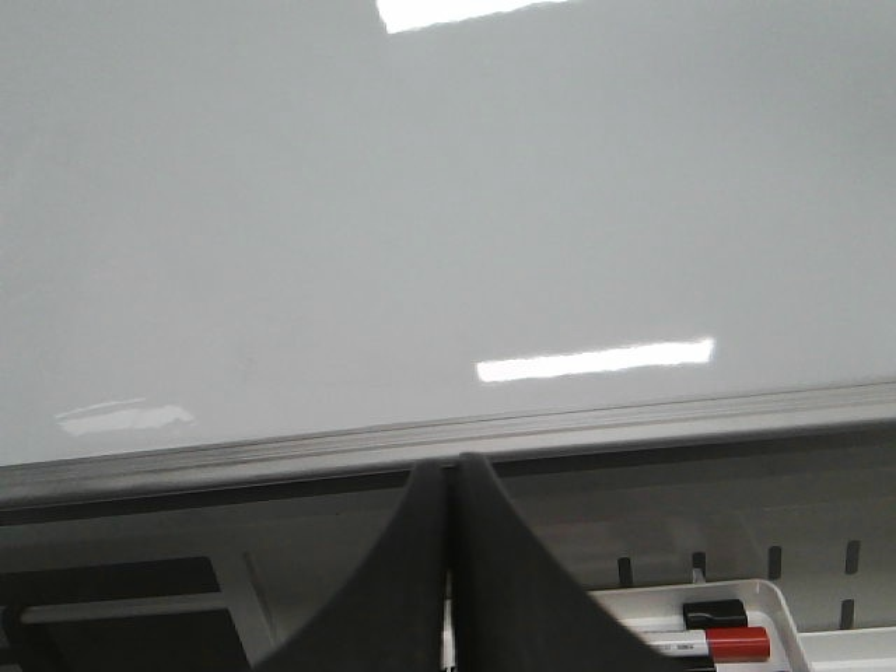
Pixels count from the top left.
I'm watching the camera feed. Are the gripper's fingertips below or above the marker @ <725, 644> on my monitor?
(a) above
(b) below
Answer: (a) above
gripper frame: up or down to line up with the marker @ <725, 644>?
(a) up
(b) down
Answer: (b) down
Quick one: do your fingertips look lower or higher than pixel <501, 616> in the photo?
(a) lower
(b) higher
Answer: (b) higher
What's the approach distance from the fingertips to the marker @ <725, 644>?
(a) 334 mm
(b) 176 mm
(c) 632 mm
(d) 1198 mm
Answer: (b) 176 mm
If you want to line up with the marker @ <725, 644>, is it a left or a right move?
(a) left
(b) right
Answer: (b) right
